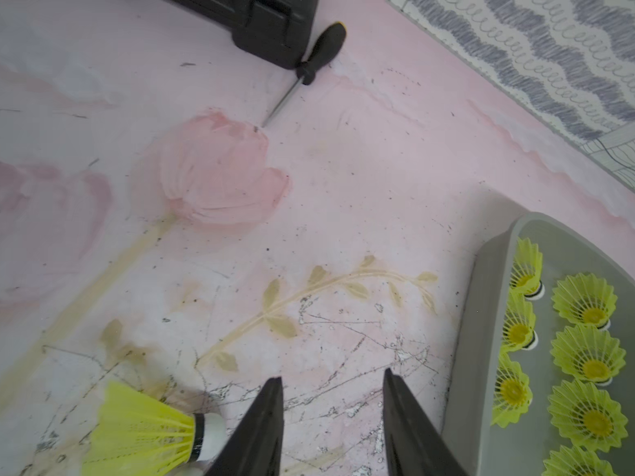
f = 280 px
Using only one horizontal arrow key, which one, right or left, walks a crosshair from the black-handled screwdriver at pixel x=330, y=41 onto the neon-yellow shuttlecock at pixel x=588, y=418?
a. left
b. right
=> b
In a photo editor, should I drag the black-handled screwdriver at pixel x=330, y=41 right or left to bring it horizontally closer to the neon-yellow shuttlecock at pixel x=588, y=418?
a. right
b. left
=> a
